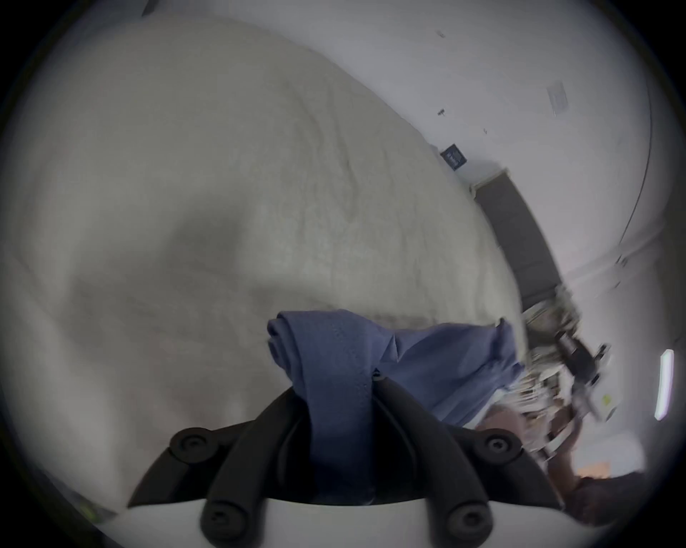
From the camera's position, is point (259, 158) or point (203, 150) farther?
point (259, 158)

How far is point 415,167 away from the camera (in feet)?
1.510

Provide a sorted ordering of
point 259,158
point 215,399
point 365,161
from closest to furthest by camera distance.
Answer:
point 215,399 < point 259,158 < point 365,161

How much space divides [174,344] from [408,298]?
0.232 metres

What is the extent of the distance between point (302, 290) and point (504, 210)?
1.287m

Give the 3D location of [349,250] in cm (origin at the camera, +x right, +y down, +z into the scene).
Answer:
(0.7, -2.4, 20.2)

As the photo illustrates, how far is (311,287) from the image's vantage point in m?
0.162

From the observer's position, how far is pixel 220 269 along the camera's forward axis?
0.123 meters

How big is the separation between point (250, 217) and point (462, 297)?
37.1 centimetres

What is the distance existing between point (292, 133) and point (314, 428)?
279 mm

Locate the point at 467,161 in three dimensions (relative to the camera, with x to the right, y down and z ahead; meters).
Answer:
(0.781, -0.717, 1.000)

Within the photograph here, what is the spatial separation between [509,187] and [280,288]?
1.405 m

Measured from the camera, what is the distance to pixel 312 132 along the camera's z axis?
23.3 centimetres

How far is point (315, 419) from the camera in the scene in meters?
0.064

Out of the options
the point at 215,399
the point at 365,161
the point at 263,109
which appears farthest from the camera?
the point at 365,161

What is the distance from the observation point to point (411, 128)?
0.791 metres

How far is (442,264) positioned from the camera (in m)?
0.332

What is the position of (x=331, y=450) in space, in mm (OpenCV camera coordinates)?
(-5, 70, 61)

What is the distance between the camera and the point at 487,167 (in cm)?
100.3

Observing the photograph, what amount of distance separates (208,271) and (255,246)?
4.1 centimetres

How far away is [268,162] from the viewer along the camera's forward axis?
173 millimetres

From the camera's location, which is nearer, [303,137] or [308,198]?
[308,198]
